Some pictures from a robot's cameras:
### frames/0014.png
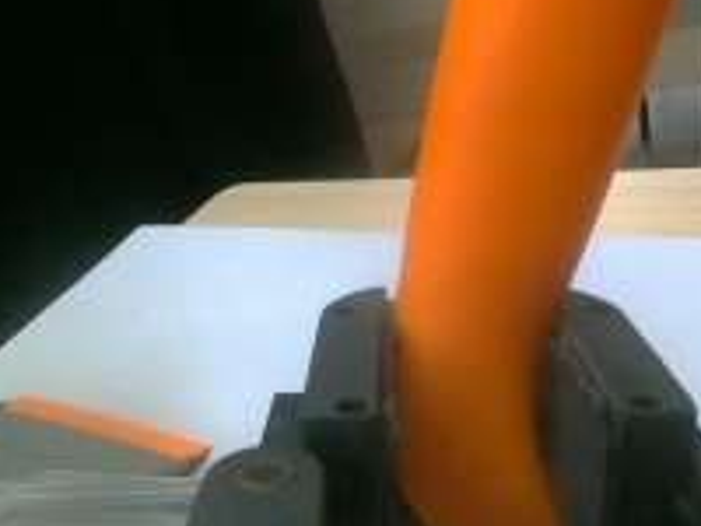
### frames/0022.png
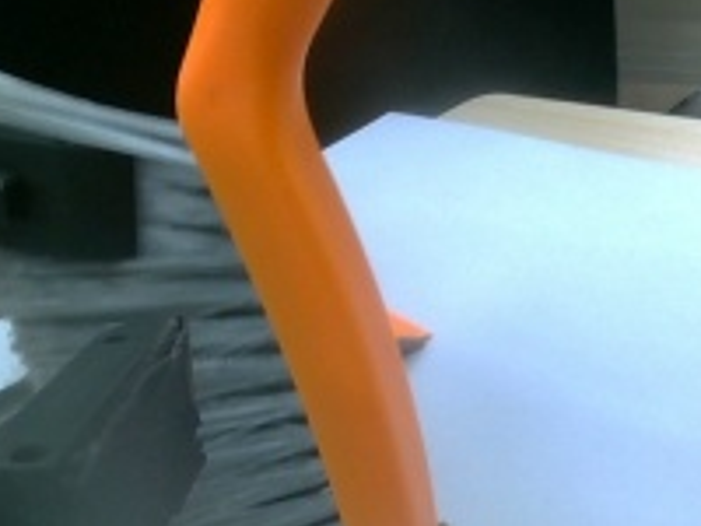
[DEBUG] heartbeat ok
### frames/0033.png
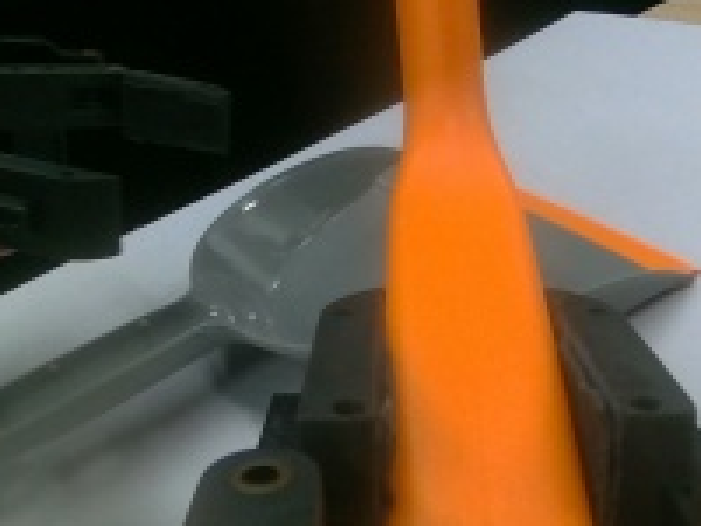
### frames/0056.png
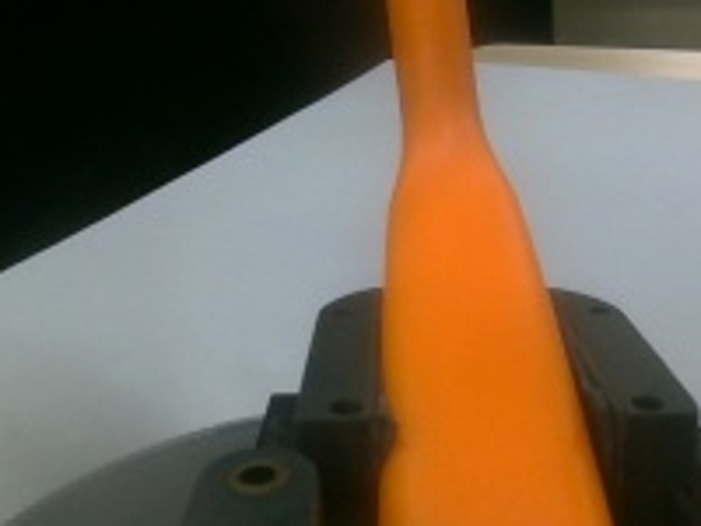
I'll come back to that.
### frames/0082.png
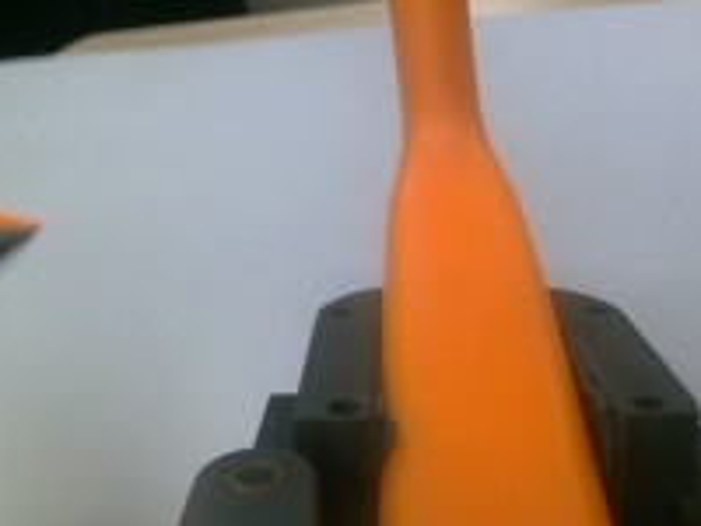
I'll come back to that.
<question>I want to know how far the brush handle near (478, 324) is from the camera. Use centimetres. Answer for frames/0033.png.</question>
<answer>9 cm.</answer>
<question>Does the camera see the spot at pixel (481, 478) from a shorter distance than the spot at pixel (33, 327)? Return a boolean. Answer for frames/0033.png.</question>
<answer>True</answer>
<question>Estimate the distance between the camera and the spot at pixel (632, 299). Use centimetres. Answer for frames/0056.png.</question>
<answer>26 cm.</answer>
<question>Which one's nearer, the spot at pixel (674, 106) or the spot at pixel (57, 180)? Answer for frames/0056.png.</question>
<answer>The spot at pixel (674, 106).</answer>
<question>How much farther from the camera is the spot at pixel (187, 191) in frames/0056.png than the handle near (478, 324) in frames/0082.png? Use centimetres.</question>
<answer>35 cm.</answer>
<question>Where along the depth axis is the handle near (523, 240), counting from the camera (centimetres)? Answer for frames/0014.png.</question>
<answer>8 cm.</answer>
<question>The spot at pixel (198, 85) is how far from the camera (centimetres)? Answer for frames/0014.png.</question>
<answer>117 cm.</answer>
